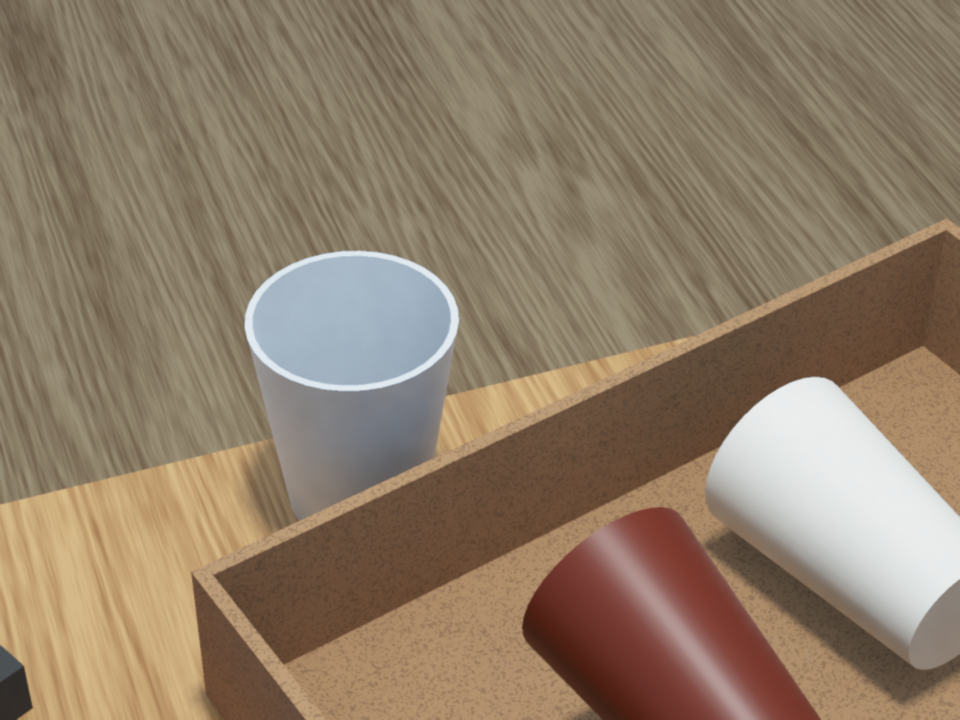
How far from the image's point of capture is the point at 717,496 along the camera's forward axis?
35.22 inches

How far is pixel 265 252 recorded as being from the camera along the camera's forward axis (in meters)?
2.302

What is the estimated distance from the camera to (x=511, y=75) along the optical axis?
2561 millimetres

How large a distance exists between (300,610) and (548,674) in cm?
10.6

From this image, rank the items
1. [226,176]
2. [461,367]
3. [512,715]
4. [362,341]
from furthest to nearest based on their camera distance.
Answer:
[226,176]
[461,367]
[362,341]
[512,715]

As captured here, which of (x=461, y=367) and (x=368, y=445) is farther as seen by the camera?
(x=461, y=367)

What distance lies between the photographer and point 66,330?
2203mm

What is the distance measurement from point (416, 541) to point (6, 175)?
1.633 m

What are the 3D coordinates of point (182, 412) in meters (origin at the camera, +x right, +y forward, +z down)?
(-0.299, 2.112, 0.053)

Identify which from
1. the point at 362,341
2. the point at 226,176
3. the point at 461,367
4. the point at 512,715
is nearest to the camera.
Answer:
the point at 512,715

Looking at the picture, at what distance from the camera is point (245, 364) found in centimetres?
216.6

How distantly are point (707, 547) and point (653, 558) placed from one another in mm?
166

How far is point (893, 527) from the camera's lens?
0.842 metres

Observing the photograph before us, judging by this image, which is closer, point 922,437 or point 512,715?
point 512,715

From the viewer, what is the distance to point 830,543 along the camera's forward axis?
0.853m

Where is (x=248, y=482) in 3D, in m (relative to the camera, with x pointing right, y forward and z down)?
(-0.105, 0.956, 0.056)

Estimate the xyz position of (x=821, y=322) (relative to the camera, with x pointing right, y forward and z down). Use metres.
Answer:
(0.156, 0.962, -0.017)

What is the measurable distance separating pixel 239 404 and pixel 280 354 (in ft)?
3.984

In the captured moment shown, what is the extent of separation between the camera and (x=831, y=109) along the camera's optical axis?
251.4cm

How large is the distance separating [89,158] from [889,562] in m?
1.733

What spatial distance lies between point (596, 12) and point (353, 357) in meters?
1.791

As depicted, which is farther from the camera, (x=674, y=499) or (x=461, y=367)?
(x=461, y=367)

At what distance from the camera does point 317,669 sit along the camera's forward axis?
872mm
